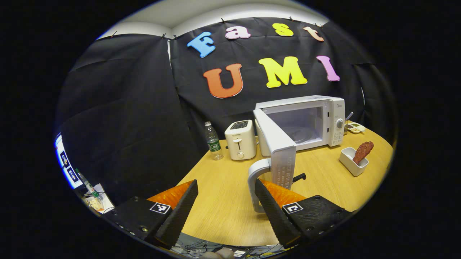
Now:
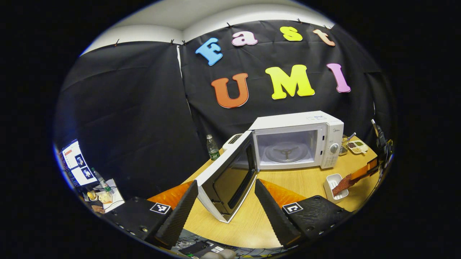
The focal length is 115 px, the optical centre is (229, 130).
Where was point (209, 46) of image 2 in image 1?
[201, 39]
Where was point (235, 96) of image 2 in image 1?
[228, 86]
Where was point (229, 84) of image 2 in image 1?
[223, 74]
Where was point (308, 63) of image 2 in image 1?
[299, 55]
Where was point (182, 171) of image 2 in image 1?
[174, 172]
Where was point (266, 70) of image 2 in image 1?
[260, 61]
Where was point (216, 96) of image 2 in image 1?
[209, 86]
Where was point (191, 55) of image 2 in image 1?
[182, 48]
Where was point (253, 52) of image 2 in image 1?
[246, 45]
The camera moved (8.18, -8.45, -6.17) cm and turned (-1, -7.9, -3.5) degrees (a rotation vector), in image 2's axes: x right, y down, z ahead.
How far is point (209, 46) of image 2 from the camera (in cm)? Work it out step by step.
Same point in image 1: (201, 39)
Lens distortion: too large to triangulate
Depth by eye ≈ 74.0 cm
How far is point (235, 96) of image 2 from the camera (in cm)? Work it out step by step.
Same point in image 1: (228, 86)
Lens distortion: too large to triangulate
Depth by eye ≈ 82.7 cm
